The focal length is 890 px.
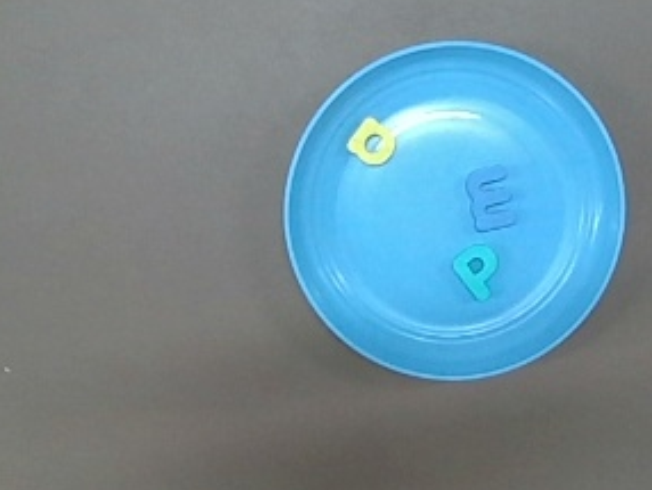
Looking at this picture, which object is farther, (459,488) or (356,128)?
(459,488)

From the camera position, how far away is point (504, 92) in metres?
0.51

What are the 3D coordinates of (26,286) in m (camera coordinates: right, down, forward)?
(-0.186, 0.026, 0.553)

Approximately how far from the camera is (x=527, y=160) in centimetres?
52.1

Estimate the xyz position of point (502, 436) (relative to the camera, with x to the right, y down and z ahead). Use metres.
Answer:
(0.111, 0.120, 0.549)

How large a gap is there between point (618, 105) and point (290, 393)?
26.6cm

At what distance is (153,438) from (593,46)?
36.2 centimetres

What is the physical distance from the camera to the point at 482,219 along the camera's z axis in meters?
0.53

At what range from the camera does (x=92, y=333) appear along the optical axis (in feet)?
1.82

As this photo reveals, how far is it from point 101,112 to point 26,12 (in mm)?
74

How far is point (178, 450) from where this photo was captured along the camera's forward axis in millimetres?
561

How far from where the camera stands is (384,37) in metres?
0.53

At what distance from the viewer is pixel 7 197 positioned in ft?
1.80

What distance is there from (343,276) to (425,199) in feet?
0.22

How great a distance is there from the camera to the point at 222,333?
551 mm

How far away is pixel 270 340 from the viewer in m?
0.55

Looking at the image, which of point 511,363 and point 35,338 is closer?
point 511,363

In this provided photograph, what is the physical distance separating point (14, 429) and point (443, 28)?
0.37 metres

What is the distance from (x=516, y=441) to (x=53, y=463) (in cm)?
29.4

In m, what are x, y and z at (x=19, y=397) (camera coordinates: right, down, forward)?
(-0.194, 0.097, 0.562)

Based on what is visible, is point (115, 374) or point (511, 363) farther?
point (115, 374)
